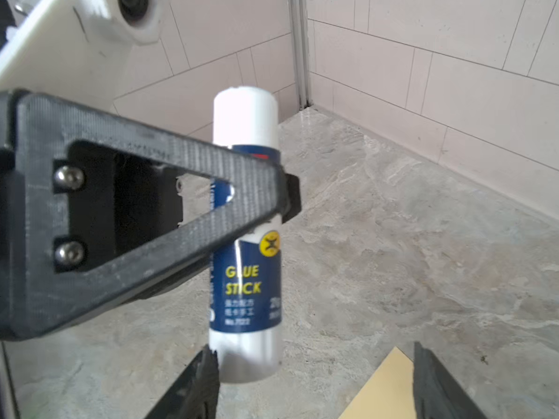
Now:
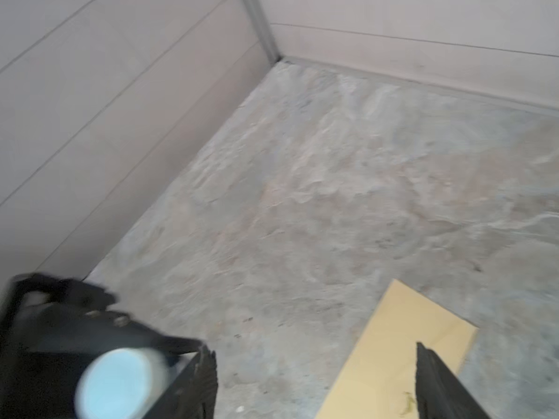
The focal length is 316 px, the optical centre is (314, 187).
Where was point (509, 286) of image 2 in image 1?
[515, 387]
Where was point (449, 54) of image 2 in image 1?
[474, 147]
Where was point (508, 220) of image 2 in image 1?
[516, 318]
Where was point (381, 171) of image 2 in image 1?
[394, 234]
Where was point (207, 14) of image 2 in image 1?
[259, 44]
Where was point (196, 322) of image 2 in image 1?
[165, 338]
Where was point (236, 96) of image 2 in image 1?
hidden
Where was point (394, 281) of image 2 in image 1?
[395, 350]
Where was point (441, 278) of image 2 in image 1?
[444, 359]
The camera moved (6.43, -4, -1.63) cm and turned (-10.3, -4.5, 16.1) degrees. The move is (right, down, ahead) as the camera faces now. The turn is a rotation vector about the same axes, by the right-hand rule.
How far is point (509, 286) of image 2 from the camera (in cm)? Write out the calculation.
Match in image 1: (515, 387)
Lens distortion: small, but non-square pixels can throw off triangulation
Depth by eye ~ 38.6 cm
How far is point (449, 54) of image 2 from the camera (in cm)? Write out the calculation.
Match in image 1: (474, 147)
Lens distortion: small, but non-square pixels can throw off triangulation
Depth by eye ~ 56.8 cm
